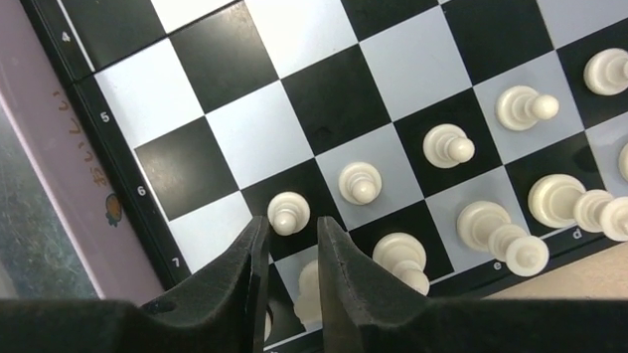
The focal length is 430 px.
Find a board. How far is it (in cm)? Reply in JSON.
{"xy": [266, 59], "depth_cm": 15.9}
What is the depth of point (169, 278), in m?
0.174
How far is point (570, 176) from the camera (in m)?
0.154
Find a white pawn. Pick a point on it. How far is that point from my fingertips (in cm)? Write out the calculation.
Where the fingertips would meet: pixel (292, 225), depth: about 15.0 cm
White pawn: pixel (618, 69), depth: about 14.5 cm
Forward = object depth - fingertip depth = 14.5 - 15.0 = -0.5 cm
Right of the fingertips: about 11.1 cm
Down from the fingertips: about -5.3 cm
Straight-line distance = sqrt(forward^2 + right^2 + down^2) = sqrt((-0.5)^2 + 11.1^2 + (-5.3)^2) = 12.3 cm
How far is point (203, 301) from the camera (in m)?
0.077
